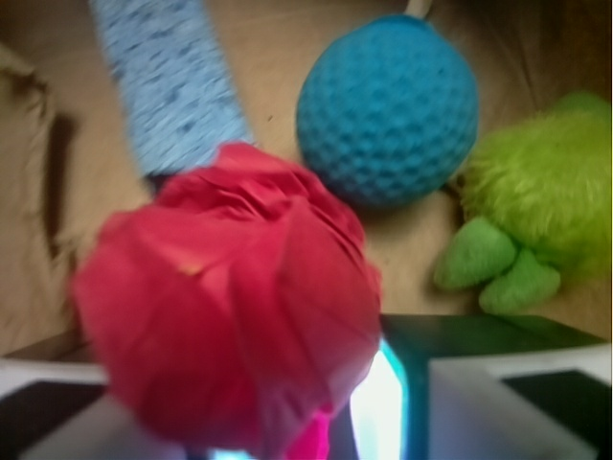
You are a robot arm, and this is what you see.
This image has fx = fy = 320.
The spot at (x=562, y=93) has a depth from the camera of 0.099 m.
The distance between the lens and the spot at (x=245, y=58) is 0.093 m.
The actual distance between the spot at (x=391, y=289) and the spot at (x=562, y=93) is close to 0.093 m.
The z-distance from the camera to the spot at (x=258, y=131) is 0.089 m.
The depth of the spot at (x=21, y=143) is 0.073 m.
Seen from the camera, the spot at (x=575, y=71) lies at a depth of 0.097 m.
